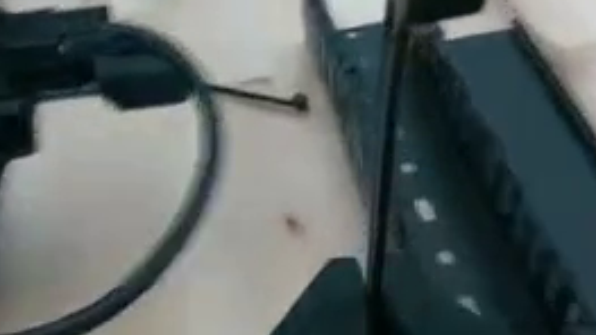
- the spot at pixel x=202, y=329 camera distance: 0.274m
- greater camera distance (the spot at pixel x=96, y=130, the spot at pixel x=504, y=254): The spot at pixel x=96, y=130
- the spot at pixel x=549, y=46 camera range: 0.364m
